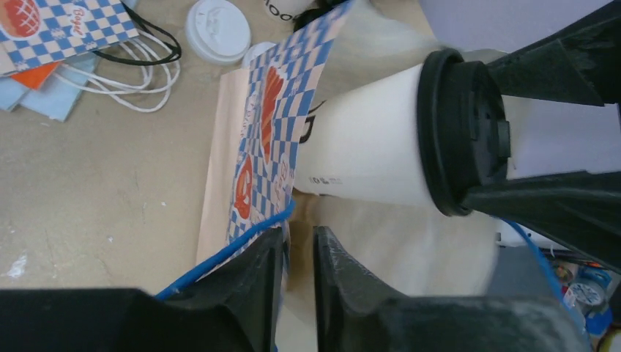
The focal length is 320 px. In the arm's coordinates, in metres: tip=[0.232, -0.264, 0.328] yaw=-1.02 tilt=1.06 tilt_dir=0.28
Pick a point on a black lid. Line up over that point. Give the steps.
Black lid: at (464, 143)
Spot straight below the gripper: (209, 231)
Gap right in the picture ≈ 0.058 m
Gap up in the picture ≈ 0.039 m
Picture right, in the arm's axes = (cos(yaw), sin(yaw)) = (cos(-1.02), sin(-1.02)) = (0.523, -0.852)
Picture up, in the arm's axes = (-sin(yaw), cos(yaw)) = (0.852, 0.523)
Move = gap right * picture right + gap up * picture up = 0.058 * (0.523, -0.852) + 0.039 * (0.852, 0.523) = (0.064, -0.029) m
Goal = tip + move = (0.232, -0.264) + (0.064, -0.029) = (0.296, -0.293) m
Length of the move = sqrt(0.064^2 + (-0.029)^2) = 0.070 m
Already lined up (within 0.02 m)? 0.070 >= 0.02, so no
